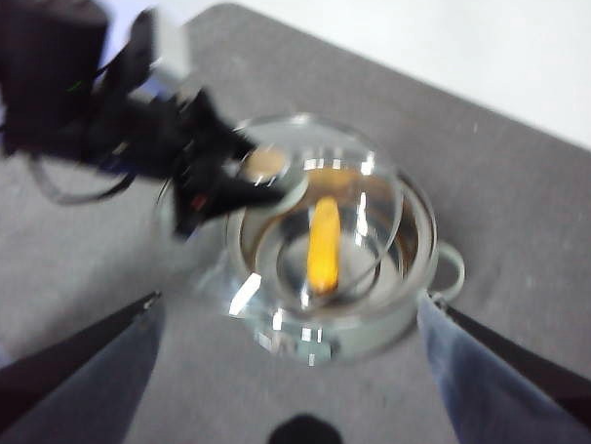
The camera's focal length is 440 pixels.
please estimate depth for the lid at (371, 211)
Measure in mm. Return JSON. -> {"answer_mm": 555}
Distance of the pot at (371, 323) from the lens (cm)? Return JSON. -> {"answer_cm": 42.8}
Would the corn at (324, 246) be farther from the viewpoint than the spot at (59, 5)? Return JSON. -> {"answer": true}
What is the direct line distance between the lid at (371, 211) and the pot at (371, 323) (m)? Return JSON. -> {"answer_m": 0.171}
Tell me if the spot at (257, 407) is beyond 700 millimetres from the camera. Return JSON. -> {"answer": false}
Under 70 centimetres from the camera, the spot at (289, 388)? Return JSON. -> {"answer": true}
